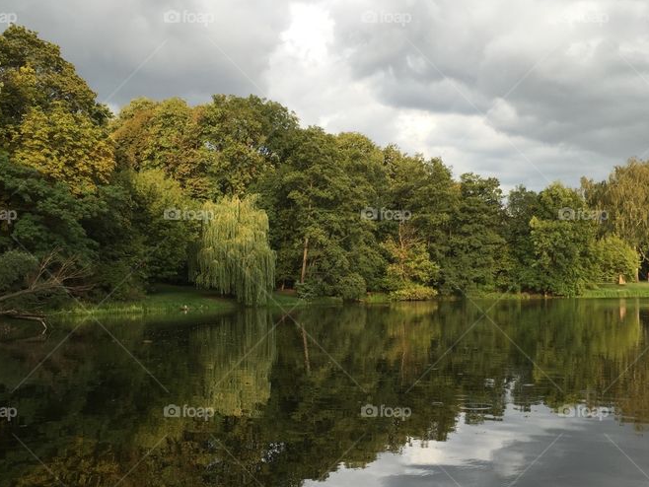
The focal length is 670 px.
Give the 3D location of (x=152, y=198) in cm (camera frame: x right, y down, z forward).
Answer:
(-1173, -304, 4658)

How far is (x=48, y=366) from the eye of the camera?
19653 millimetres

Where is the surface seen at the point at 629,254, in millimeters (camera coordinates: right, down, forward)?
(30956, 1125, 65672)

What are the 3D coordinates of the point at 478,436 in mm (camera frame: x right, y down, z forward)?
(2683, 3353, 11282)

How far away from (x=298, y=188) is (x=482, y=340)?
32273 millimetres

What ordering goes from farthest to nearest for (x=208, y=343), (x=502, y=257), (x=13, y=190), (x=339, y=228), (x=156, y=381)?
1. (x=502, y=257)
2. (x=339, y=228)
3. (x=13, y=190)
4. (x=208, y=343)
5. (x=156, y=381)

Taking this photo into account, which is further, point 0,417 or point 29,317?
point 29,317

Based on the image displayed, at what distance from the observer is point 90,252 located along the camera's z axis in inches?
1478

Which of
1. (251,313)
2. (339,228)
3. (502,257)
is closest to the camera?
(251,313)

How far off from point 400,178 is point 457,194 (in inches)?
230

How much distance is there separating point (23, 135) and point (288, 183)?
21848mm

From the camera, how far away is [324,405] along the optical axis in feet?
45.4

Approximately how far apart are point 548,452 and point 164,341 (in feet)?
60.3

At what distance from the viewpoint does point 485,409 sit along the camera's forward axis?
13.4 m

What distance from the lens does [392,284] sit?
197ft

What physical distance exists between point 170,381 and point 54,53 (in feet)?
105

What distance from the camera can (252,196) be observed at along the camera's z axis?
159 feet

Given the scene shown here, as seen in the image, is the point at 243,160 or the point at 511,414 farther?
the point at 243,160

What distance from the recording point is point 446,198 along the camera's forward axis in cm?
6275

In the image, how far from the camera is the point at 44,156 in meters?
37.0

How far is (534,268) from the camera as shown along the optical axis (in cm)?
6580

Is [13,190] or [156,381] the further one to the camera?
[13,190]

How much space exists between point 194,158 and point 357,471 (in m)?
47.0
